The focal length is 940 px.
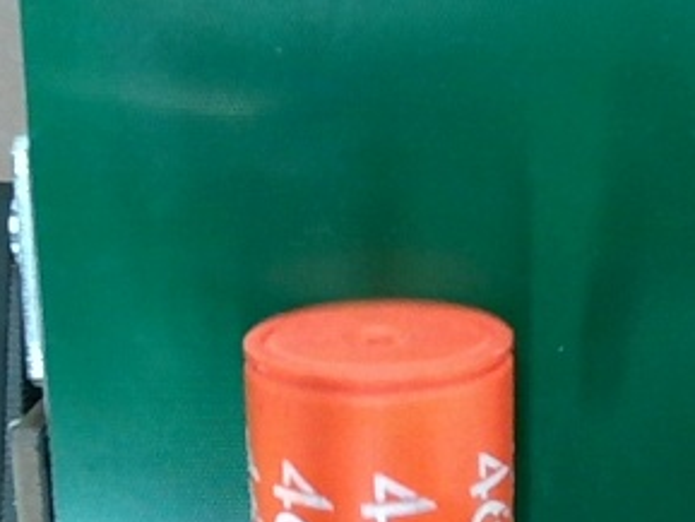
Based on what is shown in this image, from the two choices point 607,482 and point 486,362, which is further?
point 607,482

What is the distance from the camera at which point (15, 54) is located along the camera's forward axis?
0.787ft

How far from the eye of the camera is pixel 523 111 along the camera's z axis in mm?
168

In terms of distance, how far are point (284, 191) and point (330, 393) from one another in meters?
0.055

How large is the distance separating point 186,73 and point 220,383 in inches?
2.33

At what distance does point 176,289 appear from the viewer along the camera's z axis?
180 mm

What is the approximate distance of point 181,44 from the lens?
0.552ft

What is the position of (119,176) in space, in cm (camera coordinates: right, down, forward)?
(-4.1, -1.5, 17.5)

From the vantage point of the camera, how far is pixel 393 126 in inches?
6.69

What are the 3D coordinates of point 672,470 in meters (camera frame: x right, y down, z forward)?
(0.066, 0.043, 0.184)

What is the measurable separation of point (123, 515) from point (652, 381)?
0.109 meters

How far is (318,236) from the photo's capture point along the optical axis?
176 mm

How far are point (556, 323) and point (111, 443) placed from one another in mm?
90

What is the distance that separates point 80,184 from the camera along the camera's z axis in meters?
0.175

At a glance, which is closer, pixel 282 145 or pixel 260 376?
pixel 260 376

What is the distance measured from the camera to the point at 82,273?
18.0 centimetres

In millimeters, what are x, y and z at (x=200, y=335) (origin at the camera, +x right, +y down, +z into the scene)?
(-28, 14, 182)

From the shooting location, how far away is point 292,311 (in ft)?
0.587

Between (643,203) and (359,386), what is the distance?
0.074 meters
